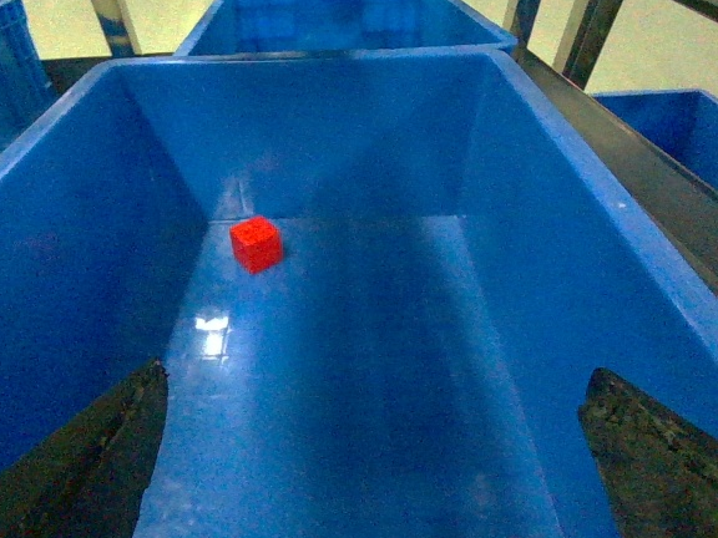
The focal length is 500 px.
hand lateral shift for the magnetic block at (254,242): left: 8.2 centimetres
fingertip plane to the magnetic block at (254,242): 32.6 centimetres
